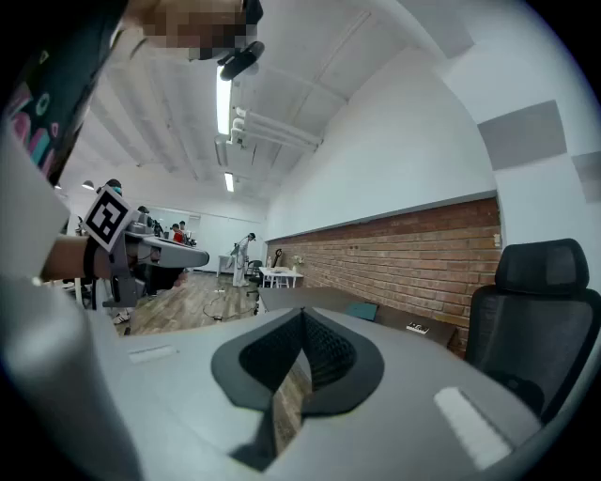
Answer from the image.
1. Which object lies further away from the lens, the surface at (327, 284) or the box at (362, 309)?
The surface at (327, 284) is further.
2. Tell which is farther away: the surface at (267, 131) or the surface at (342, 298).
The surface at (267, 131) is further.
3. I'm trying to tell which is farther from the camera, the surface at (193, 184) or the surface at (362, 310).
The surface at (193, 184) sits farther back.
4. Depth comparison between the surface at (429, 263) and the surface at (236, 132): which is farther?
My answer is the surface at (236, 132).
5. Estimate the distance that separates the surface at (429, 263) and the surface at (362, 310).
Somewhere around 1.6 feet.
6. how far is the surface at (267, 131) from the box at (362, 309) in real life
I get 7.7 feet.
